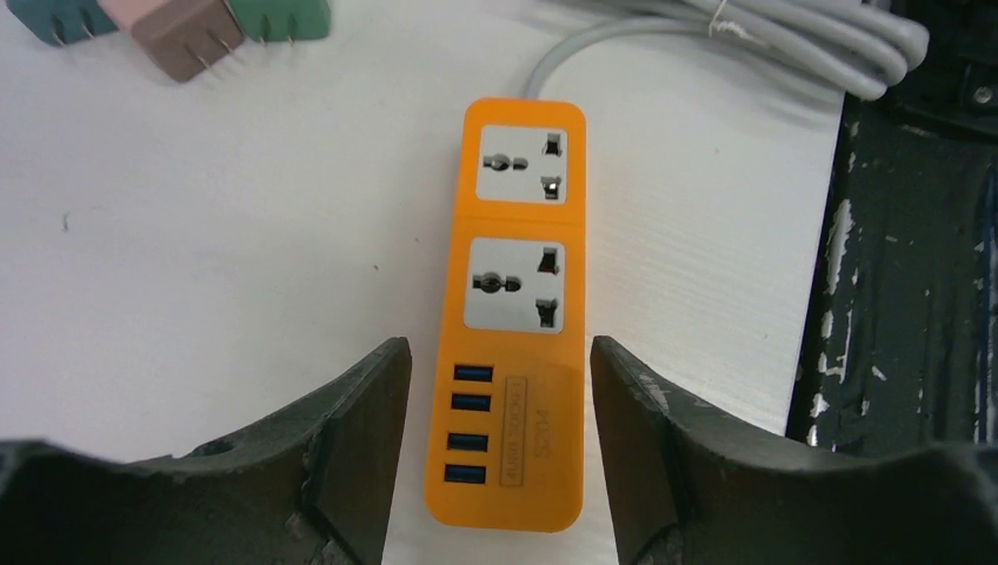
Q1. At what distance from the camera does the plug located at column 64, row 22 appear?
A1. 24.4 cm or so.

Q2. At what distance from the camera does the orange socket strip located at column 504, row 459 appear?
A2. 15.5 cm or so.

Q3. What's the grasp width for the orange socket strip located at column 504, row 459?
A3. That'd be about 4.7 cm.

